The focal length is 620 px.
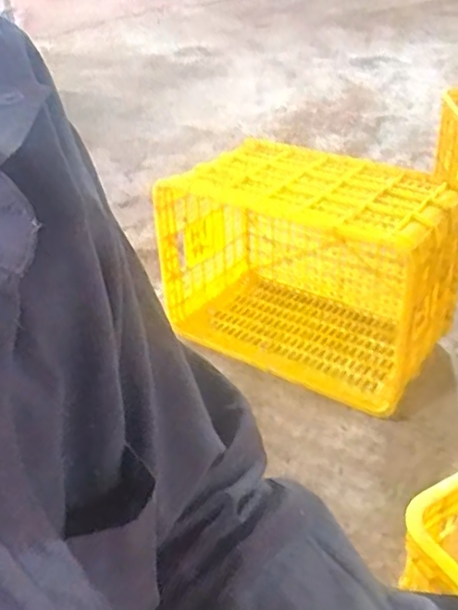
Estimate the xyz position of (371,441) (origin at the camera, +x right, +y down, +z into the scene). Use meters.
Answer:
(0.253, 0.243, 1.093)

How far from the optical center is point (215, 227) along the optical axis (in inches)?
52.87

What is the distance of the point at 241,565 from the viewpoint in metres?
0.33

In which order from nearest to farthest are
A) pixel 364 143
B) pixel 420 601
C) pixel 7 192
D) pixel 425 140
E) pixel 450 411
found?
pixel 7 192
pixel 420 601
pixel 450 411
pixel 425 140
pixel 364 143

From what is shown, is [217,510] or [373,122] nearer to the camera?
[217,510]

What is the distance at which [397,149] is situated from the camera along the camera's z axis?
8.055ft

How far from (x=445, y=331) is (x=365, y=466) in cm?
42.8

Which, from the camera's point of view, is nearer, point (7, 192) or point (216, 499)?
point (7, 192)

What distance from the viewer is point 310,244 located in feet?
4.57

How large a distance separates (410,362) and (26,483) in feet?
3.49

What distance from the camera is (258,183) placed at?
116.9 cm

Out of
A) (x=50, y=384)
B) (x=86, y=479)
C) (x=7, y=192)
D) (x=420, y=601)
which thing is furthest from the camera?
(x=420, y=601)

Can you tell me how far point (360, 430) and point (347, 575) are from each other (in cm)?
80.6

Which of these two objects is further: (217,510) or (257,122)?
(257,122)

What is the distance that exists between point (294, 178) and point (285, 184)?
0.06 m

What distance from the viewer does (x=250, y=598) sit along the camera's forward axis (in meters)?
0.31

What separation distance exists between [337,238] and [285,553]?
3.441 ft

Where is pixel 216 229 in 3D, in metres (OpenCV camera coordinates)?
(-0.027, -0.162, 1.346)

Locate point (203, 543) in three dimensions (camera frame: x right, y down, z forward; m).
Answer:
(-0.014, 0.127, 0.327)

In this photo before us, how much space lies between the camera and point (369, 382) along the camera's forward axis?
3.882ft

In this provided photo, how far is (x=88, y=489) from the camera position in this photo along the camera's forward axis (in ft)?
0.89

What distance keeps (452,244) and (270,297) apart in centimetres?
47.5

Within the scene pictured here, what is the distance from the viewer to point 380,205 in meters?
1.10
